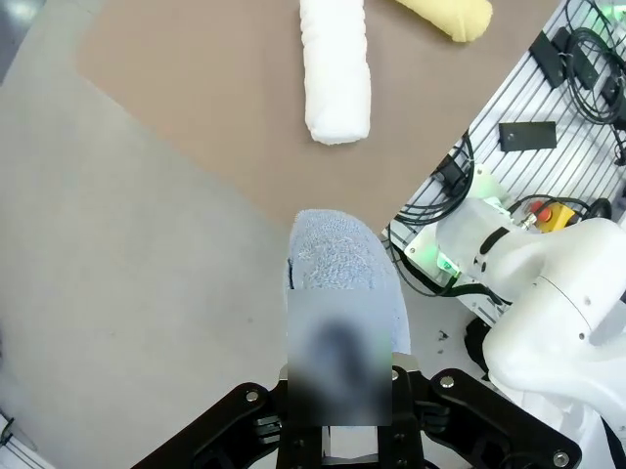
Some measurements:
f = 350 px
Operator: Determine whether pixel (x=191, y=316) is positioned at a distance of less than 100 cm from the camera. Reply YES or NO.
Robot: NO
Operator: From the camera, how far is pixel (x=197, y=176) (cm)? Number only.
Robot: 137.9
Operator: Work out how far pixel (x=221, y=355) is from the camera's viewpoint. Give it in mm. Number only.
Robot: 1634
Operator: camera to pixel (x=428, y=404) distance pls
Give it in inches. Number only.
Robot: 3.8
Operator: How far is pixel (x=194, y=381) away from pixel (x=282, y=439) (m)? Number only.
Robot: 1.851
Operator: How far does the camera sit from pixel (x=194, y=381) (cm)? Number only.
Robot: 168.8
